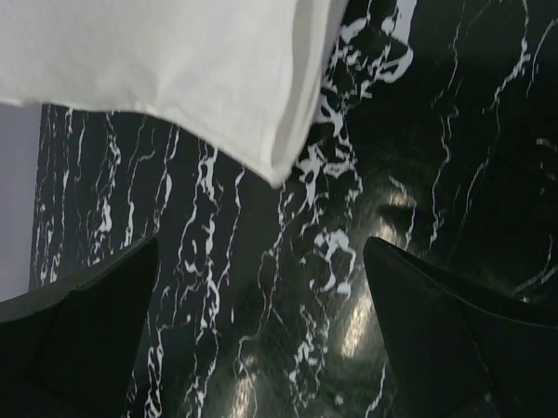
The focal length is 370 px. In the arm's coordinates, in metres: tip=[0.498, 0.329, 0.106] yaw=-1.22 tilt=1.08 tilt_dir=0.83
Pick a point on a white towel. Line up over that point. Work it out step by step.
White towel: pixel (218, 53)
Going straight down, the gripper lands at: (361, 233)
Error right in the image ≈ -0.104 m
Error up in the image ≈ 0.132 m
Image right, in the arm's axes = (cos(yaw), sin(yaw)) = (cos(-1.22), sin(-1.22)) = (0.344, -0.939)
Image up, in the arm's axes = (-sin(yaw), cos(yaw)) = (0.939, 0.344)
Move = error right × image right + error up × image up = -0.104 × (0.344, -0.939) + 0.132 × (0.939, 0.344) = (0.088, 0.143) m
New position = tip + move = (0.498, 0.329) + (0.088, 0.143) = (0.586, 0.472) m
Length of the move = √(0.088² + 0.143²) = 0.168 m
Lined up before the move (within 0.02 m)? 0.168 ≥ 0.02, so no
